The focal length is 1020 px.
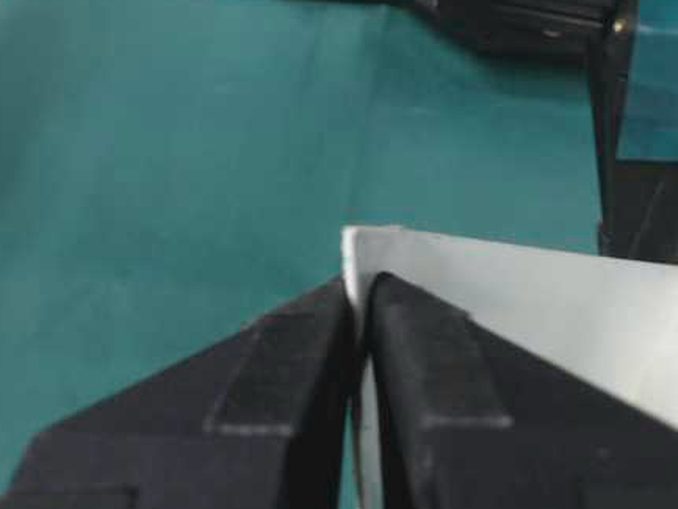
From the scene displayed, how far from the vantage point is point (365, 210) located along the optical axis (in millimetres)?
441

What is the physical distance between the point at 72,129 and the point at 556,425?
1.401ft

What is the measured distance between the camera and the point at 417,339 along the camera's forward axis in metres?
0.111

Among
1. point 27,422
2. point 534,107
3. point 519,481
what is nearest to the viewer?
point 519,481

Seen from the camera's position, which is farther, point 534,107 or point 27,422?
point 534,107

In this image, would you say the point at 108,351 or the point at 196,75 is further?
the point at 196,75

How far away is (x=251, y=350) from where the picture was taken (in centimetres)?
10.9

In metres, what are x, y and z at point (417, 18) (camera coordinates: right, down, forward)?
(0.043, -0.128, 0.554)

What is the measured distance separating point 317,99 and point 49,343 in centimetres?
18.7

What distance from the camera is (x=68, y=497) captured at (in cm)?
7.2

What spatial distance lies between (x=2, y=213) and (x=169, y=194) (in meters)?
0.071

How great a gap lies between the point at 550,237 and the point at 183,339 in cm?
16.0

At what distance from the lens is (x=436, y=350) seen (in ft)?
0.347

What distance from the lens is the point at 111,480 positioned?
0.248 ft

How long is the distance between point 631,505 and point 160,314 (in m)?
0.337

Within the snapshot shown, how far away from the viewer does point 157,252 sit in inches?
16.61

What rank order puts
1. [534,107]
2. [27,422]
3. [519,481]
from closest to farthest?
[519,481]
[27,422]
[534,107]

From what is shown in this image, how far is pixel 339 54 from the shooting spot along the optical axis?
0.529 meters

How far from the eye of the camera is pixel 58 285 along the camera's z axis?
1.340 feet

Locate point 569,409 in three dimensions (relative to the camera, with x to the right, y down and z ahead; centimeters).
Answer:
(2.0, 1.4, 9.0)

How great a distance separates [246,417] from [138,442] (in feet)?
0.034

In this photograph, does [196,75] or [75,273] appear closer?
[75,273]

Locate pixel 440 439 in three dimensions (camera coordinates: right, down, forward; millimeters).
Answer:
(8, 15, 83)
